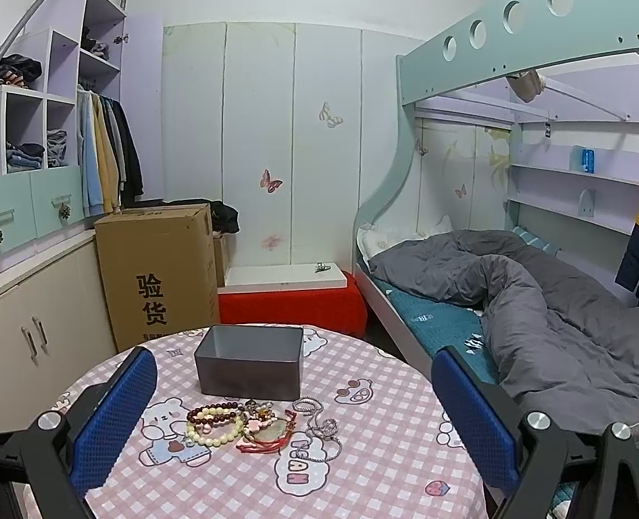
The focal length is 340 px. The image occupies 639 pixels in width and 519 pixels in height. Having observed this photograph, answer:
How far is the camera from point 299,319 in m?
1.755

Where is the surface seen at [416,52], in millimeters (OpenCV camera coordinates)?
(533, -1090, 1520)

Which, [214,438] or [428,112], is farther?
[428,112]

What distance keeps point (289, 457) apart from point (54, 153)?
4.551 ft

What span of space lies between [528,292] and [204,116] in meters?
1.771

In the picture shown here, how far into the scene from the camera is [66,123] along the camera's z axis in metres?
1.074

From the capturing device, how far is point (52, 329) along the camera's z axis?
828 mm

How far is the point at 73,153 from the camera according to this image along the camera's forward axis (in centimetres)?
112.2

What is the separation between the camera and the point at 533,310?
0.898 metres

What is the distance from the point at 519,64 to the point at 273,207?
58.16 inches

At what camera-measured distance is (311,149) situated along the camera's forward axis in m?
1.872

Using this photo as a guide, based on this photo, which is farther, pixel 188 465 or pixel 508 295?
pixel 508 295

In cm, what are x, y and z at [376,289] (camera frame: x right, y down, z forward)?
(28.3, 14.6, 168.2)

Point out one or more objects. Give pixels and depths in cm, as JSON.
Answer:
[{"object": "round table", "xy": [239, 518], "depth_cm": 25.5}, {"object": "open grey box", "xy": [248, 362], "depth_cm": 42.3}, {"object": "tall cardboard box", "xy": [156, 275], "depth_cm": 121.6}, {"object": "jewelry", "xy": [259, 427], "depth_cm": 37.9}, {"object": "bunk bed", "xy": [426, 319], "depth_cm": 127.9}]

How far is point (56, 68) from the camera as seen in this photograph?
98.1 centimetres

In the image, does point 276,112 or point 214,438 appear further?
point 276,112

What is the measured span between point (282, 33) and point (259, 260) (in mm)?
1364

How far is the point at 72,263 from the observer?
98.7 centimetres
